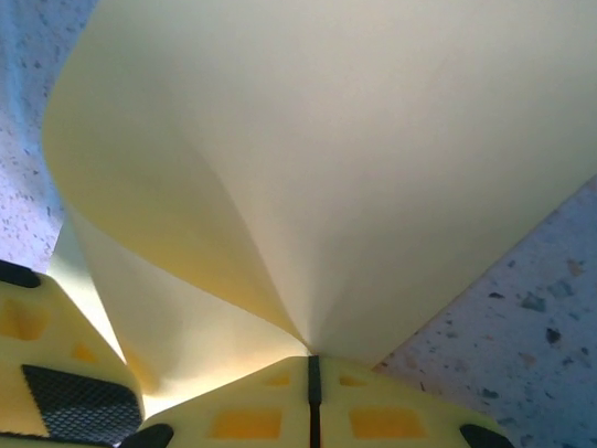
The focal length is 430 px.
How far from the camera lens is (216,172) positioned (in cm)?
9.6

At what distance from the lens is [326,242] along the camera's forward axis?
0.275ft

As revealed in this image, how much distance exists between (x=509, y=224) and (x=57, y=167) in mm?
137

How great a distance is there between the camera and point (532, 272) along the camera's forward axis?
2.44 inches

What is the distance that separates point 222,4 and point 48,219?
0.394 ft

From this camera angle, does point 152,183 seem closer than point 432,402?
No

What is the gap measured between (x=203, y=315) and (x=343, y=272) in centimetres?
4.8

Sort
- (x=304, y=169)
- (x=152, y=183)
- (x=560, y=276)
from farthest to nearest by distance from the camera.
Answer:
1. (x=152, y=183)
2. (x=304, y=169)
3. (x=560, y=276)

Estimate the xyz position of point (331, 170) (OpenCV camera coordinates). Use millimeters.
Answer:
(6, -10, 78)

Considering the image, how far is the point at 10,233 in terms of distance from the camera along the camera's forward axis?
192 millimetres

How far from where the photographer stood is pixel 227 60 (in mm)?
84

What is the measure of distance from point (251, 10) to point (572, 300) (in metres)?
0.070

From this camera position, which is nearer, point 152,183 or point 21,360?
point 21,360

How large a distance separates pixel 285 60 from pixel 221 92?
1.8 centimetres

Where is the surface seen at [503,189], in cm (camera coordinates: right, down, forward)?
(2.9, -0.5, 6.1)

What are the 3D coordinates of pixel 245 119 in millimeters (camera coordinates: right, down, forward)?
(-11, -21, 86)

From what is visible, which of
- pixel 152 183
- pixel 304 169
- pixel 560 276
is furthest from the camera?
pixel 152 183

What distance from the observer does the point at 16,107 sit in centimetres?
14.7

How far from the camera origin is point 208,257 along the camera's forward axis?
107 millimetres

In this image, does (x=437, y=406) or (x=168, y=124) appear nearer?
(x=437, y=406)

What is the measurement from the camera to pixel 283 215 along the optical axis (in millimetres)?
88

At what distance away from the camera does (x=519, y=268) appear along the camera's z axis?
0.207ft
